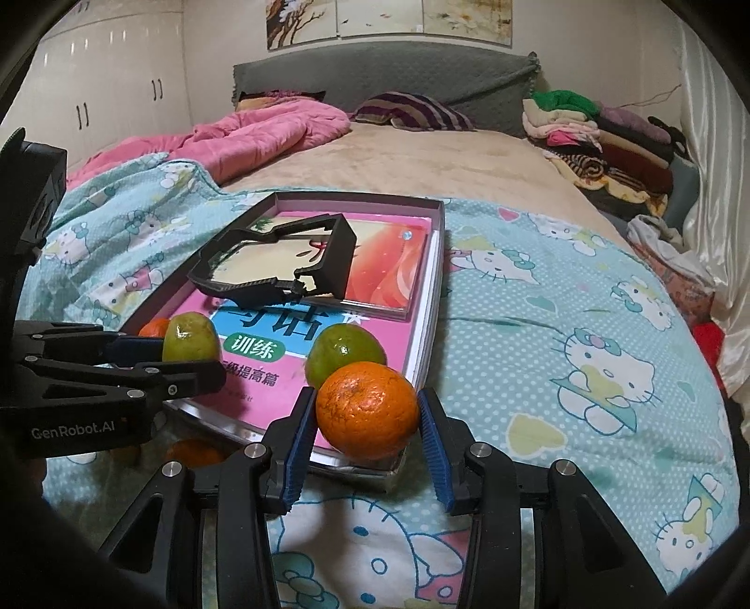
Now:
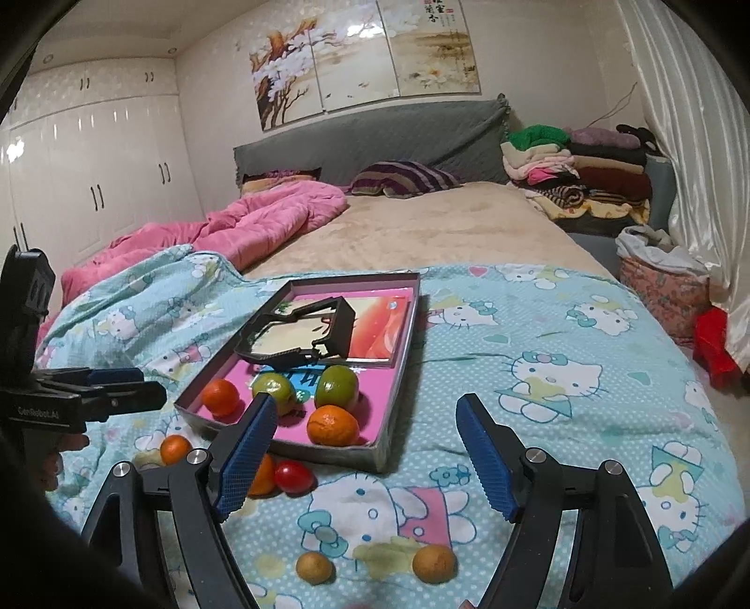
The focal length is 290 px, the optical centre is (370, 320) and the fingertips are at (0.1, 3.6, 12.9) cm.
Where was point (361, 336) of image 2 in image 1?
[364, 270]
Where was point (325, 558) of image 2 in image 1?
out of view
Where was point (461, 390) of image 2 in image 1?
[507, 372]
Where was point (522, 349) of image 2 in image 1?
[572, 324]
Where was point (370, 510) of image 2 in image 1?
[375, 560]
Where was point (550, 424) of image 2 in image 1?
[614, 438]
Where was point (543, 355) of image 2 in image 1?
[595, 337]
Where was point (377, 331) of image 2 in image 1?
[386, 266]
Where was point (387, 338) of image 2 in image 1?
[401, 278]
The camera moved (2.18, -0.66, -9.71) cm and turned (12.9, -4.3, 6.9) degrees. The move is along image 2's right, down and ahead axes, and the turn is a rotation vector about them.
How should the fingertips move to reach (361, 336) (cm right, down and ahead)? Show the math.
In image 1: (364, 270)
Lens distortion: small
Without the rotation = (364, 270) rotated by (-12.9, 4.3, -6.9) degrees = (384, 335)
Parallax in x = 384 - 361 = 23 px
Pixels from centre = 384 - 370 = 14 px
Depth = (focal length * move right - pixels from centre * move ahead) / parallax = (290 * 2.18 - 14 * (-9.71)) / 23 = (632.2 - (-135.94)) / 23 = 768.14 / 23 = 33.4 cm
Right of the camera = (x - centre x) * depth / focal length = (361 - 370) * 33.4 / 290 = -1.0 cm
Down from the camera = (y - centre y) * depth / focal length = (336 - 320) * 33.4 / 290 = 1.8 cm
From the fingertips = (right, down, depth) - fingertips = (-1.0, 1.8, 33.4) - (0.1, 3.6, 12.9) = (-1.1, -1.8, 20.5) cm
Is that point where the fingertips would close? no
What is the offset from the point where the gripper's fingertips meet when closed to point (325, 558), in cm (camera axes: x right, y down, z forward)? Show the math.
In image 1: out of view, so can't triangulate
Estimated depth ≈ 13.9 cm
Right of the camera ≈ -2.9 cm
Down from the camera ≈ 15.4 cm
From the fingertips = (right, down, depth) - fingertips = (-2.9, 15.4, 13.9) - (0.1, 3.6, 12.9) = (-3.0, 11.8, 1.0) cm
Is that point where the fingertips would close? no
